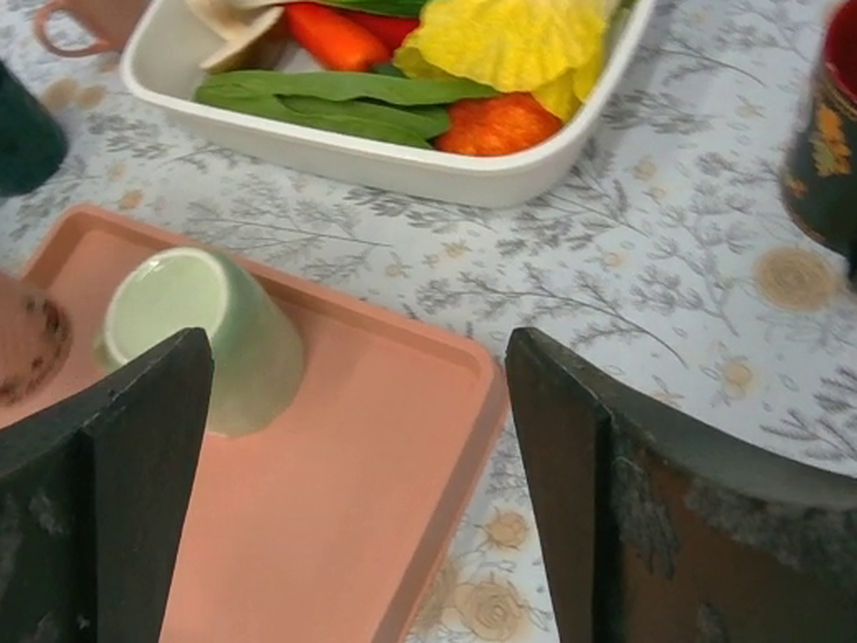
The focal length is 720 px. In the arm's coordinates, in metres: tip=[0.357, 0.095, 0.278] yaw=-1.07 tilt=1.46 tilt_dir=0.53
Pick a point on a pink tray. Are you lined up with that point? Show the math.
Pink tray: at (327, 501)
Going straight down, the gripper lands at: (502, 567)
Offset right in the picture ≈ -0.089 m
Offset up in the picture ≈ 0.035 m
Picture right, in the arm's axes = (cos(yaw), sin(yaw)) = (cos(-1.07), sin(-1.07)) = (0.480, -0.877)
Picture up, in the arm's axes = (-sin(yaw), cos(yaw)) = (0.877, 0.480)
Move = offset right × picture right + offset up × picture up = -0.089 × (0.480, -0.877) + 0.035 × (0.877, 0.480) = (-0.012, 0.095) m
Target = tip + move = (0.357, 0.095) + (-0.012, 0.095) = (0.345, 0.190) m
Length of the move = √((-0.012)² + 0.095²) = 0.096 m
Lined up (within 0.02 m)? 0.096 ≥ 0.02, so no
